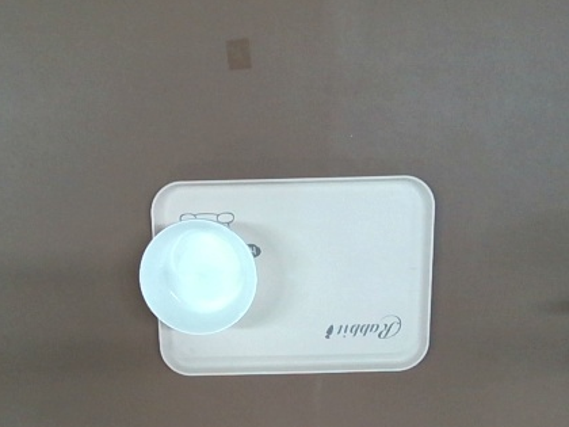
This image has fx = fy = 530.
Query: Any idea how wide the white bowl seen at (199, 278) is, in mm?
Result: Roughly 120 millimeters.
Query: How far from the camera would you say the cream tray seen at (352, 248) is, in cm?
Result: It's 58.2 centimeters away.
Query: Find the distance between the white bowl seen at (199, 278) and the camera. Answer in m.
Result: 0.574 meters or so.
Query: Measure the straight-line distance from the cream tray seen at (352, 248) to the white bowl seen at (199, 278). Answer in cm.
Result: Close to 17.2 centimeters.
